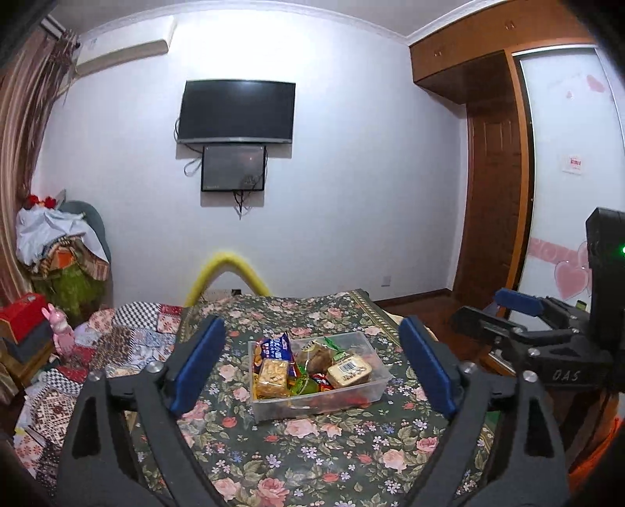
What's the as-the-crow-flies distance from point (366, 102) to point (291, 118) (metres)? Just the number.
0.62
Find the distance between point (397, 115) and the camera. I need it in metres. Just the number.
1.62
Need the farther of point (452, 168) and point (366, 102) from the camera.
point (452, 168)
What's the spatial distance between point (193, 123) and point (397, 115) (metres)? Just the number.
1.50
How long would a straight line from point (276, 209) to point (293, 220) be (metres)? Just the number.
0.14
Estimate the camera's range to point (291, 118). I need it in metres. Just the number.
1.35
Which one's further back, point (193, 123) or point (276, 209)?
point (276, 209)
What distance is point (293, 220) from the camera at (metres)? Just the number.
1.59
